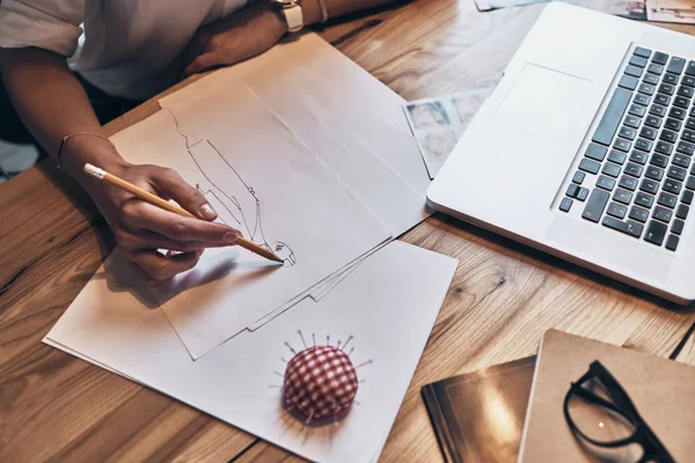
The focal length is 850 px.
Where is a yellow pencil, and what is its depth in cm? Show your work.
Position in the image: (170, 206)
Opposite edges: (85, 164), (282, 262)
Apparent span = sqrt((282 - 85)**2 + (262 - 164)**2) = 220 px
Actual span ~ 18.5 cm
Distance = focal length * actual span / apparent span = 850 * 18.5 / 220 = 71.5 cm
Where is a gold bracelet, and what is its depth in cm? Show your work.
Position in the image: (71, 136)
Opposite edges: (56, 156), (103, 136)
Apparent span = sqrt((103 - 56)**2 + (156 - 136)**2) = 51 px
Actual span ~ 5.0 cm
Distance = focal length * actual span / apparent span = 850 * 5.0 / 51 = 83.3 cm
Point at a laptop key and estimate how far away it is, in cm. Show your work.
Position in the image: (613, 116)
Opposite edges: (599, 142), (624, 89)
Apparent span = sqrt((624 - 599)**2 + (142 - 89)**2) = 59 px
Actual span ~ 5.6 cm
Distance = focal length * actual span / apparent span = 850 * 5.6 / 59 = 80.7 cm
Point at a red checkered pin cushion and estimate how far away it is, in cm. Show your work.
Position in the image: (320, 382)
Opposite edges: (285, 401), (352, 365)
Apparent span = sqrt((352 - 285)**2 + (401 - 365)**2) = 76 px
Actual span ~ 5.9 cm
Distance = focal length * actual span / apparent span = 850 * 5.9 / 76 = 66.0 cm
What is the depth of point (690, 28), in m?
0.912
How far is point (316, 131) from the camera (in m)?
0.848
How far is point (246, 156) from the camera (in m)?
0.831
